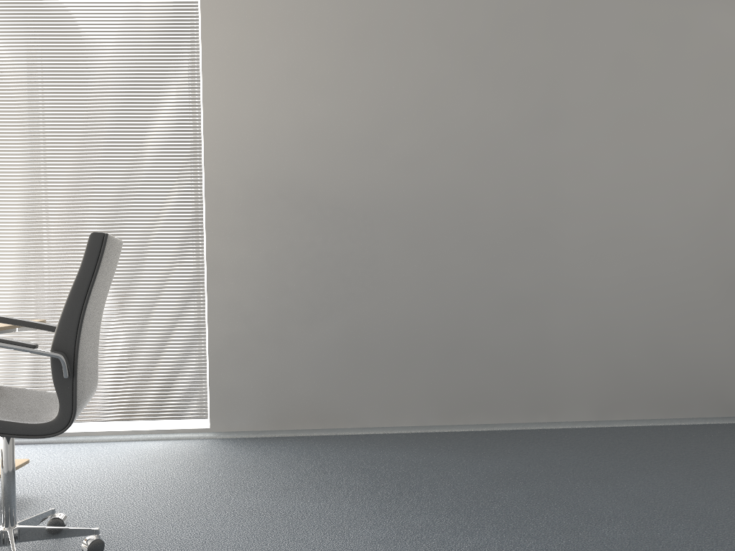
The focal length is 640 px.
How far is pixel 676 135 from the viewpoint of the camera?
362cm

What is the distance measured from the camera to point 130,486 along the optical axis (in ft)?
9.04

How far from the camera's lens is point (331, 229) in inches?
140

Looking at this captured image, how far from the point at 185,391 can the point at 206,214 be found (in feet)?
3.29

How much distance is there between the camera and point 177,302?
11.8ft

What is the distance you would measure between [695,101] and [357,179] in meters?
1.98

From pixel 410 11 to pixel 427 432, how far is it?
2.35 meters

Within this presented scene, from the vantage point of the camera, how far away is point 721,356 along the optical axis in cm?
364

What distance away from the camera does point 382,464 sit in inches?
118

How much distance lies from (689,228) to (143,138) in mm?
3135

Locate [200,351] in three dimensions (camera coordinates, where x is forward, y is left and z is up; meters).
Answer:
(3.60, 0.94, -0.43)

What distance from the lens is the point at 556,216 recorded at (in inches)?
142

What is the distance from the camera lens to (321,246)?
11.6 feet

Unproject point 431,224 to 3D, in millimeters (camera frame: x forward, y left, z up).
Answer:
(3571, -356, 284)

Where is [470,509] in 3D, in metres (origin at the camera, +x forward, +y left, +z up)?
(2.42, -0.39, -0.89)

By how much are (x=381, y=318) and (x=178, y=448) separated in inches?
50.4

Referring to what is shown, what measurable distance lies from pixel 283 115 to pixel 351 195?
0.58 meters

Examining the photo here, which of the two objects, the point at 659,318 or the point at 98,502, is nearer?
the point at 98,502

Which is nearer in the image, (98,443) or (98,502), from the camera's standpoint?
(98,502)

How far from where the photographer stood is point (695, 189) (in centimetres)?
363
